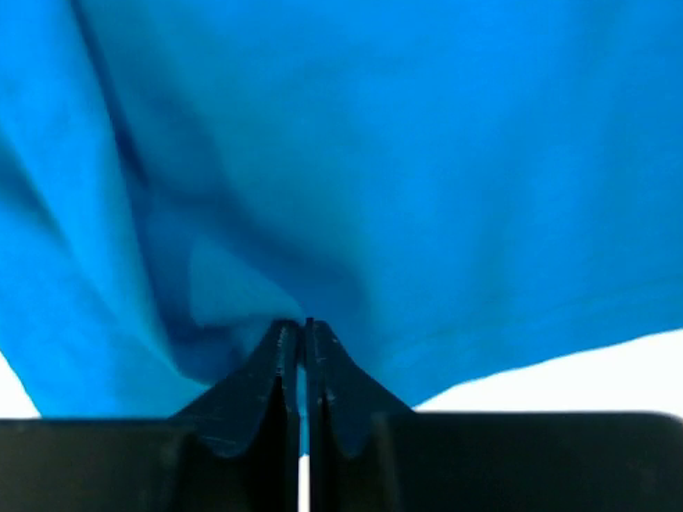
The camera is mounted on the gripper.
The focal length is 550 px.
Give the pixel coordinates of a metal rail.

I can't find the metal rail in this picture.

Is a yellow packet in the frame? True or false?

False

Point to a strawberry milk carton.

This image doesn't seem to have a strawberry milk carton in it.

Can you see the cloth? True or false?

True

